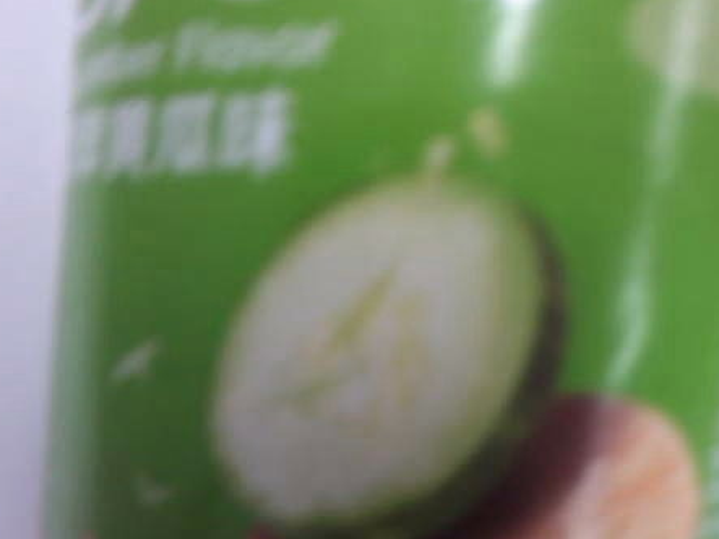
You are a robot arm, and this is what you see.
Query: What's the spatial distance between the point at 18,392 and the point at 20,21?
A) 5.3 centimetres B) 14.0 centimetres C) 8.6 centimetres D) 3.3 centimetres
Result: A
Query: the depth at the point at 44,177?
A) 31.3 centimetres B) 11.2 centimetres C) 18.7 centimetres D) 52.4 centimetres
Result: B
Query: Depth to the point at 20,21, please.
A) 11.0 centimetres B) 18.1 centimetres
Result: A
